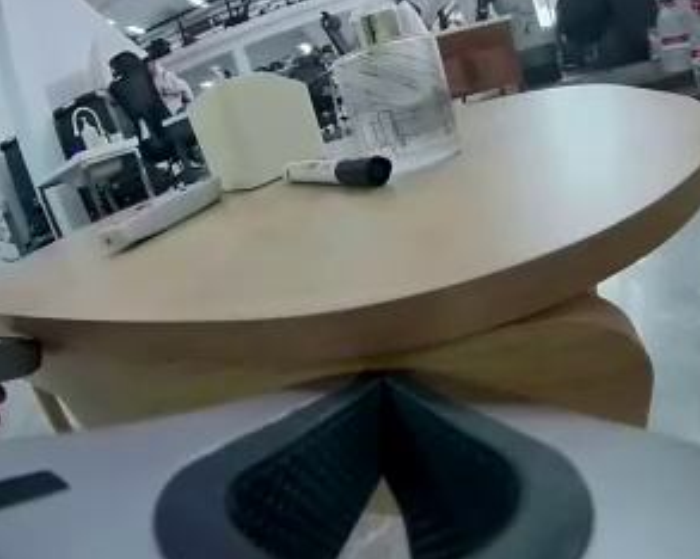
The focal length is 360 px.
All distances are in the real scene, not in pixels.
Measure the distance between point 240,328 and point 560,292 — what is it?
0.282 feet

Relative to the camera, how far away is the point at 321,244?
13.8 cm

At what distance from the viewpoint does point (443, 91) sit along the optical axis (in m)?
0.181

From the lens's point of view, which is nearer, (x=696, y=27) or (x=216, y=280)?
(x=216, y=280)

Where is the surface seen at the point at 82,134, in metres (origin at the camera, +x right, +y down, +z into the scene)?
(-1.862, -0.888, 2.063)

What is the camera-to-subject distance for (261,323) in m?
0.101

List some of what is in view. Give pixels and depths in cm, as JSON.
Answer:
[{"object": "wooden drawer block", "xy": [581, 349], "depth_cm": 9.2}]

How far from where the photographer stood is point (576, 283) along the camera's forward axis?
0.263 ft

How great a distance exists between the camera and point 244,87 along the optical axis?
11.84 inches

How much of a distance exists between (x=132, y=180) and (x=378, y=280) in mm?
2981

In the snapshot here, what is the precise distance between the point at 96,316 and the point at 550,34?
3020 millimetres

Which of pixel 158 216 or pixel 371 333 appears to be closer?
pixel 371 333

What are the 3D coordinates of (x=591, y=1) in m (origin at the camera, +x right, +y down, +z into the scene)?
(1.834, -2.029, 1.848)

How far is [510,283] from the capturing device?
80mm

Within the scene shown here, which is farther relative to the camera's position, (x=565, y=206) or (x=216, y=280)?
(x=216, y=280)

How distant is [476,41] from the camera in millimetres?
1552

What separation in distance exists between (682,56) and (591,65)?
3.528 ft

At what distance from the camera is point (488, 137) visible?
21.7 cm
